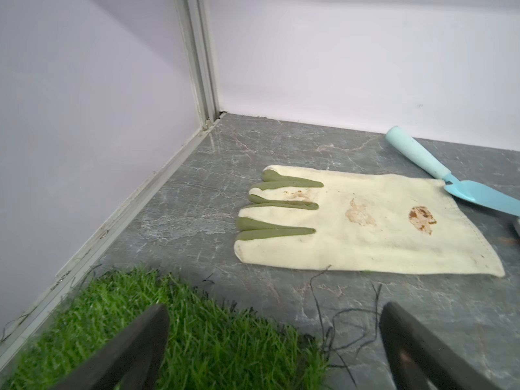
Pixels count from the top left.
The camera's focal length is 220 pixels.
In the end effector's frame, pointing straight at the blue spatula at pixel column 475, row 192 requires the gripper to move down.
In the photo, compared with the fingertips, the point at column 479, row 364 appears lower.
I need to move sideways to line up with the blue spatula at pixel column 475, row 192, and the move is 26.0 centimeters right.
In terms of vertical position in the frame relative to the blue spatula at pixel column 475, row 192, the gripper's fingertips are further down.
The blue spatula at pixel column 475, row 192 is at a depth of 27.6 centimeters.
